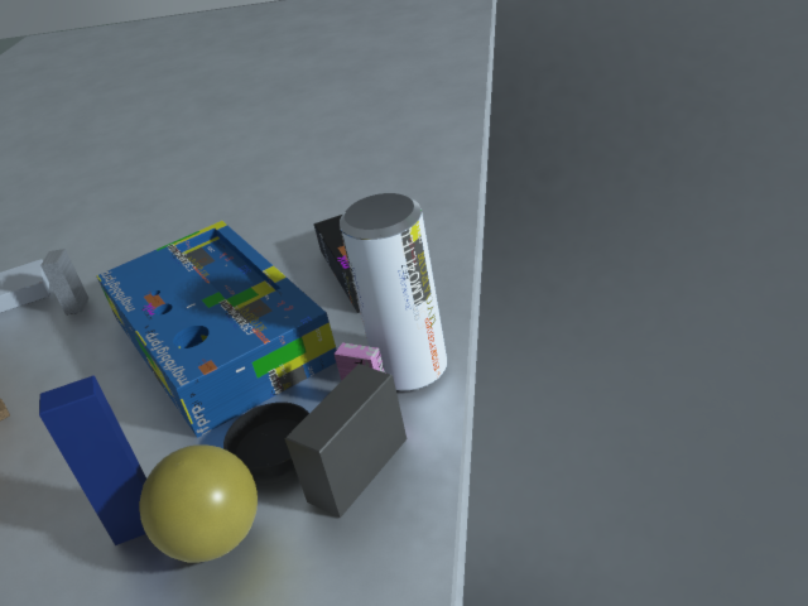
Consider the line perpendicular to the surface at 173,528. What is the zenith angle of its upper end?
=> ~64°
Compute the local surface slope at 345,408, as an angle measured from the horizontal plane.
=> ~0°
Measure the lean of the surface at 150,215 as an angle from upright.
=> ~90°
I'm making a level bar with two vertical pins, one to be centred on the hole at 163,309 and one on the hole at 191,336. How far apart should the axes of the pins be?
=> ~0.05 m
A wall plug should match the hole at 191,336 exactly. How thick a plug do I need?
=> ~0.03 m
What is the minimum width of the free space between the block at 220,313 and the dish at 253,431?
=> ~0.02 m
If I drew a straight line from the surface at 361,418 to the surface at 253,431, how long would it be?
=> ~0.11 m
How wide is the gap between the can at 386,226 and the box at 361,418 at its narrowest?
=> ~0.03 m
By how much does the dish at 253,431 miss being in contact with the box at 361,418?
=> ~0.02 m
